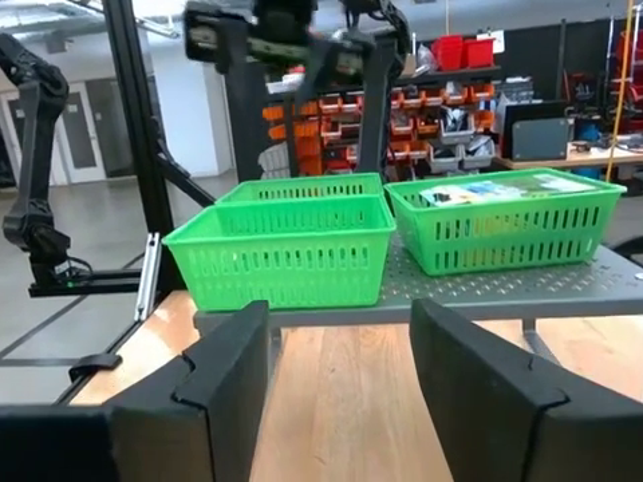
**How far is the green tray at (528, 232) from the end of the gripper fingers? In inches, please.**
10.1 inches.

